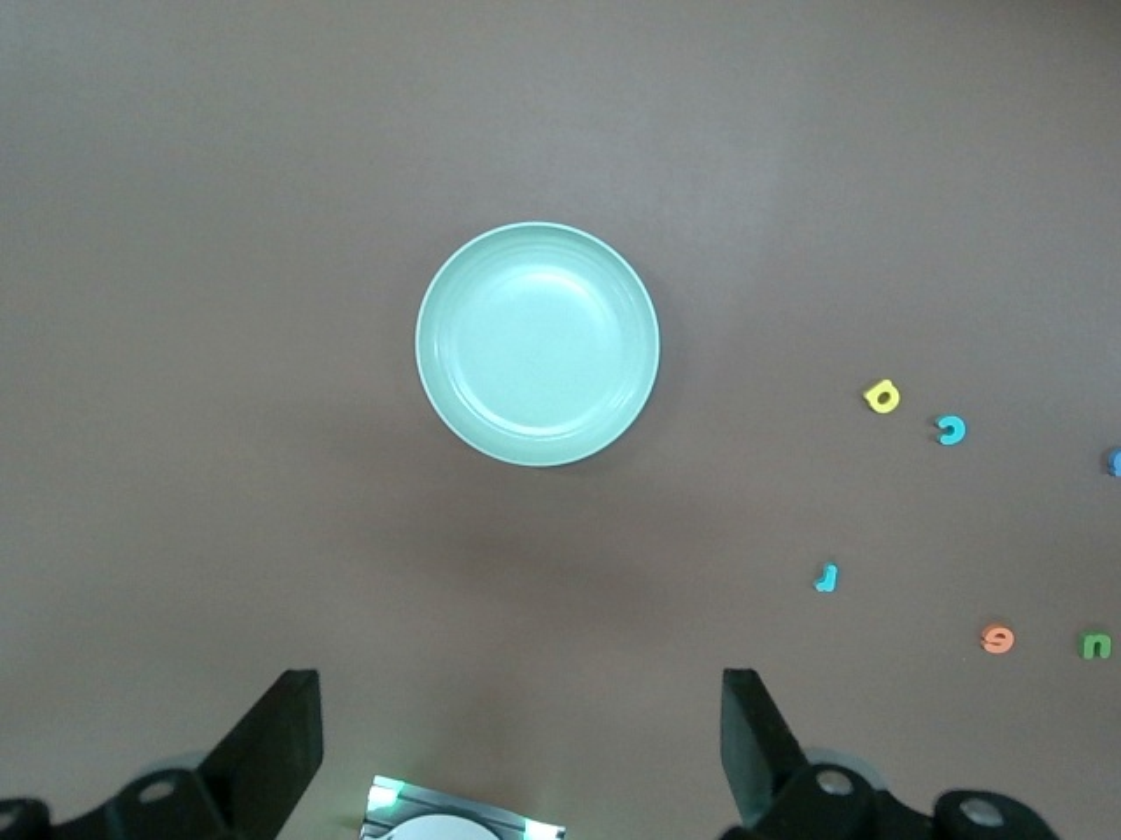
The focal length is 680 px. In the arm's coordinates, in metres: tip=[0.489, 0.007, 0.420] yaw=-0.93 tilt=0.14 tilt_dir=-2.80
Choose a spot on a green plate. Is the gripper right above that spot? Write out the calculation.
Green plate: at (538, 322)
Going straight down, the gripper lands at: (574, 390)
Error right in the picture ≈ -0.030 m
Error up in the picture ≈ 0.057 m
Picture right, in the arm's axes = (cos(yaw), sin(yaw)) = (cos(-0.93), sin(-0.93)) = (0.598, -0.802)
Picture up, in the arm's axes = (-sin(yaw), cos(yaw)) = (0.802, 0.598)
Move = error right × picture right + error up × picture up = -0.030 × (0.598, -0.802) + 0.057 × (0.802, 0.598) = (0.028, 0.058) m
Target = tip + move = (0.489, 0.007) + (0.028, 0.058) = (0.517, 0.065) m
Length of the move = √(0.028² + 0.058²) = 0.064 m
Lined up (within 0.02 m)? 0.064 ≥ 0.02, so no
